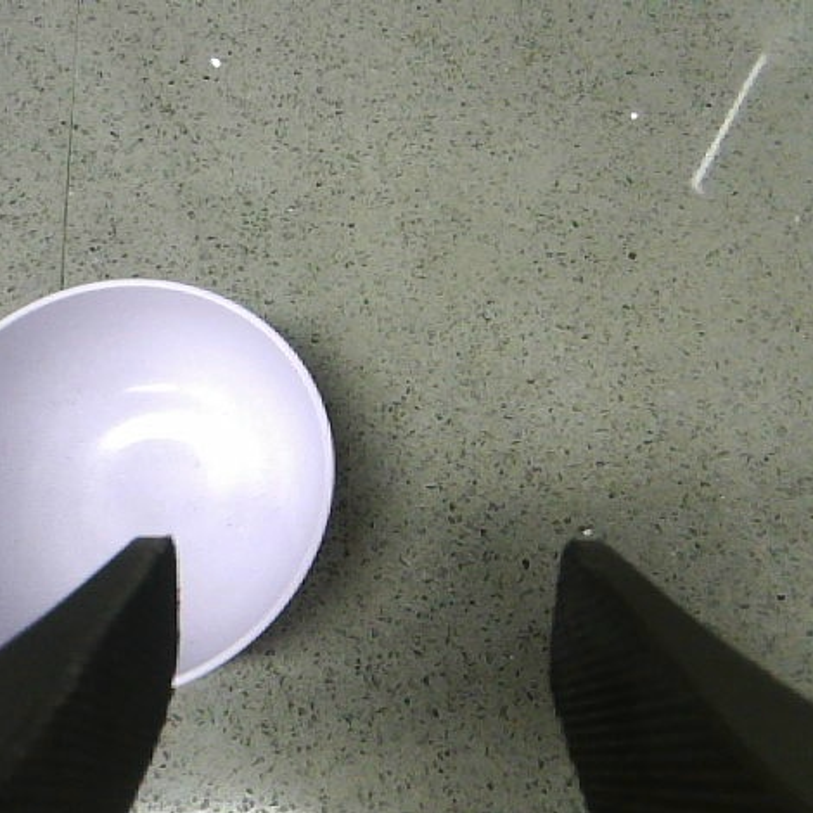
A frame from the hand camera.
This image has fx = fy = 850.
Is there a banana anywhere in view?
No, there is no banana in view.

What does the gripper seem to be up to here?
It seems to be reaching down to grasp a bowl.

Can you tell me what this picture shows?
A shiny, pale round bowl sits on a speckled grey-green surface, with two dark gripper fingers reaching in from the bottom.

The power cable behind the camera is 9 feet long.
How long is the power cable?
The power cable is 9 feet long.

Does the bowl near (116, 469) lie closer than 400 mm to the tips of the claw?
yes

